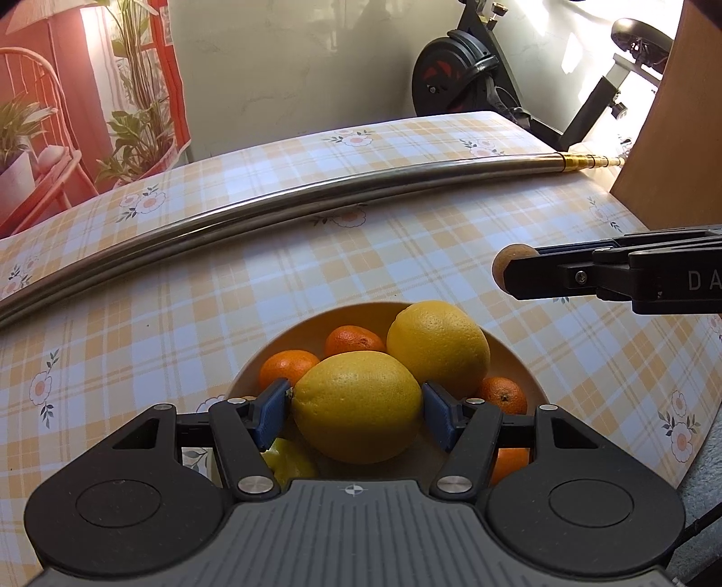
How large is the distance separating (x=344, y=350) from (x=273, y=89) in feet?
4.34

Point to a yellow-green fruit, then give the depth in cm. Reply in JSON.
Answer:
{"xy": [289, 463], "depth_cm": 13.6}

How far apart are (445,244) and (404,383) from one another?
189 mm

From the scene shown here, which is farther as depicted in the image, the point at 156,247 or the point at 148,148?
the point at 148,148

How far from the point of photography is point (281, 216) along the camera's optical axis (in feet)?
0.94

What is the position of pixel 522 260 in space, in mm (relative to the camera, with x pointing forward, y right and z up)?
(131, 71, 19)

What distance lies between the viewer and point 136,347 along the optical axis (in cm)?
21.6

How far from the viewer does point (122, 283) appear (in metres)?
0.25

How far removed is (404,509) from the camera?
0.176 feet

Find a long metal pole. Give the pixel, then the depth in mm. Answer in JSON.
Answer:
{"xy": [289, 202], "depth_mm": 284}

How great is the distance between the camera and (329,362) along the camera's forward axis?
0.465ft

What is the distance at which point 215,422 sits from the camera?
3.34 inches

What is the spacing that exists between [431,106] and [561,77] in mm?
547

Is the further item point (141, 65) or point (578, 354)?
point (141, 65)

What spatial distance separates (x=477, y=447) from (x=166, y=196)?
1.269 feet

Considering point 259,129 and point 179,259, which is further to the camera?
point 259,129

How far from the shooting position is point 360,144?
1.313ft

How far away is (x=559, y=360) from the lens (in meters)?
0.22

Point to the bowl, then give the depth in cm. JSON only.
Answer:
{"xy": [511, 359], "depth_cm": 19.5}

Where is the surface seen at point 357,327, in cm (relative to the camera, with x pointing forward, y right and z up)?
(20.3, 0.2, -1.3)

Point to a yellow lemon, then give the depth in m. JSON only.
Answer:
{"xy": [357, 406], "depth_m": 0.126}
